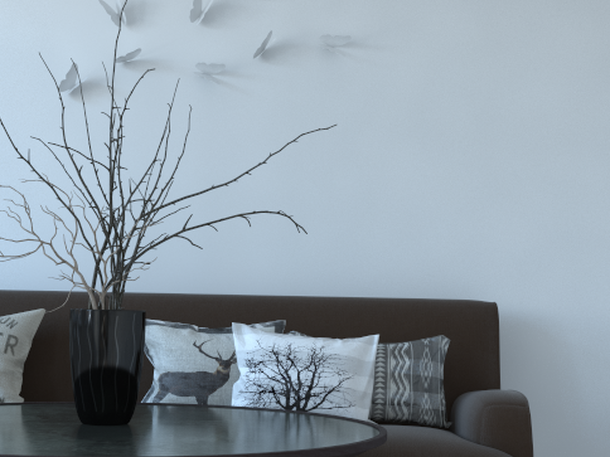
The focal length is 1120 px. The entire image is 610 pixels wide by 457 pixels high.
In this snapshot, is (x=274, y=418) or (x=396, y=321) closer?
(x=274, y=418)

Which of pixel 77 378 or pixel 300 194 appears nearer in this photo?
pixel 77 378

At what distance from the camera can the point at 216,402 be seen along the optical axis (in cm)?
338

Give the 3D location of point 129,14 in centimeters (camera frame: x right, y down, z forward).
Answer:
(-63, -76, 401)

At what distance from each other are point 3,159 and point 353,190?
125 cm

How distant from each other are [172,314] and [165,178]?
0.55m

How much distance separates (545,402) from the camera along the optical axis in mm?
3874

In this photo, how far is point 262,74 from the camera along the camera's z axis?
13.1ft

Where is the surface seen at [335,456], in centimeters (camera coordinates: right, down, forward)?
(6, 46, 226)

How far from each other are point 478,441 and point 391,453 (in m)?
0.30

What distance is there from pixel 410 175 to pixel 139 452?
208 centimetres

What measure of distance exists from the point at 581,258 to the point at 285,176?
1.07m

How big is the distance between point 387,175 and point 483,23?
2.08 ft

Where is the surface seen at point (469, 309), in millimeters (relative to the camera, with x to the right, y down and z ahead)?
(541, 266, 3681)

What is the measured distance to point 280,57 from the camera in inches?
157

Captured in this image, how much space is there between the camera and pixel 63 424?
257 cm

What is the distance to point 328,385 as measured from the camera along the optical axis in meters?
3.30

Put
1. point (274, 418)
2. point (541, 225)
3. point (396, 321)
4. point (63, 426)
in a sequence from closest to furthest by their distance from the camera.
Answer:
point (63, 426), point (274, 418), point (396, 321), point (541, 225)

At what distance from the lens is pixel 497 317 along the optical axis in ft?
12.1

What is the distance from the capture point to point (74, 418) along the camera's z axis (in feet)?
8.96

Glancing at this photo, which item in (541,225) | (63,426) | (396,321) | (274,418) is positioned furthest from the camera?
(541,225)

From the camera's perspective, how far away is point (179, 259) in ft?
12.9

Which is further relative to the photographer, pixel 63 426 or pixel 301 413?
pixel 301 413
